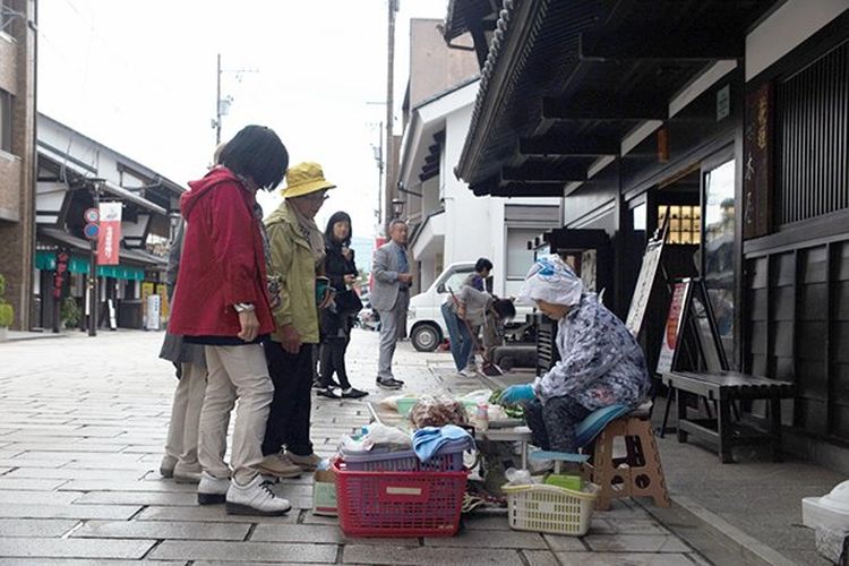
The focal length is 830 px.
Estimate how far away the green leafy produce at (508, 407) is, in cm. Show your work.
Edge pixels: (491, 392), (522, 418)
Physical span ~ 23.4 cm
Span in pixels = sqrt((522 - 491)**2 + (418 - 392)**2) = 40 px
Depth = focal length * physical span / span in pixels = 830 * 23.4 / 40 = 485.6 cm
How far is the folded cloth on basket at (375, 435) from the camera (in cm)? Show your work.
Edge pixels: (339, 440), (411, 436)
Physical span ~ 34.2 cm
Span in pixels = sqrt((411 - 339)**2 + (440 - 436)**2) = 72 px
Depth = focal length * physical span / span in pixels = 830 * 34.2 / 72 = 394.3 cm
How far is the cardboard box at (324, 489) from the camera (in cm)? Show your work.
Edge pixels: (324, 469), (324, 516)
Physical span ~ 24.2 cm
Span in pixels = 516 - 469 = 47 px
Depth = focal length * physical span / span in pixels = 830 * 24.2 / 47 = 427.4 cm
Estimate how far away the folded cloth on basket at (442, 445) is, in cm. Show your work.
Edge pixels: (412, 448), (470, 433)
Physical span ~ 28.0 cm
Span in pixels = sqrt((470 - 412)**2 + (448 - 433)**2) = 60 px
Depth = focal length * physical span / span in pixels = 830 * 28.0 / 60 = 387.3 cm
